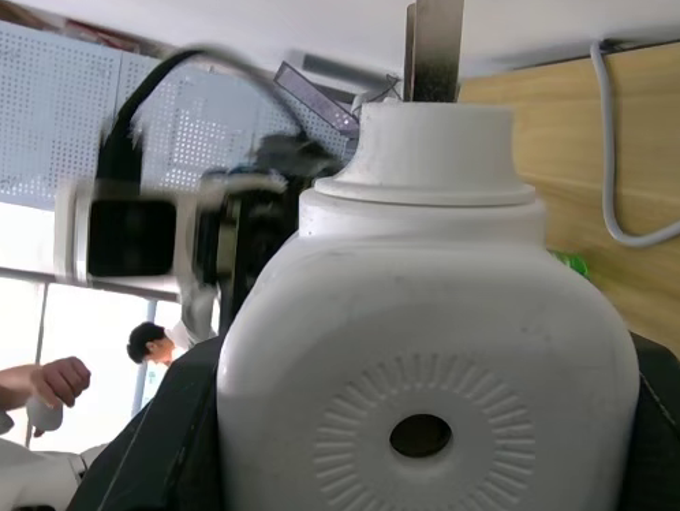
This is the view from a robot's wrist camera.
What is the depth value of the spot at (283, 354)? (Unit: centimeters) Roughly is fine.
The depth is 7 centimeters.
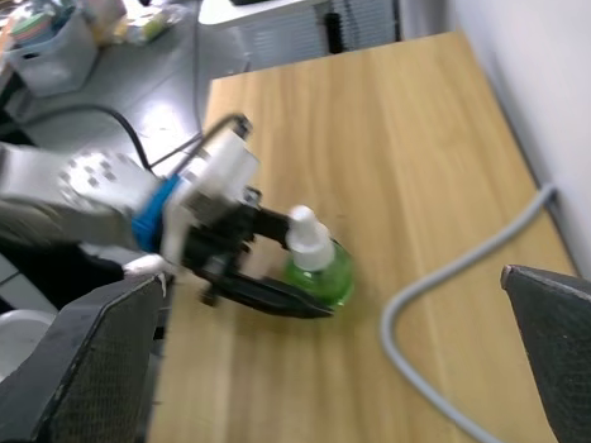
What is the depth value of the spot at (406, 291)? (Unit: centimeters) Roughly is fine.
The depth is 34 centimeters.
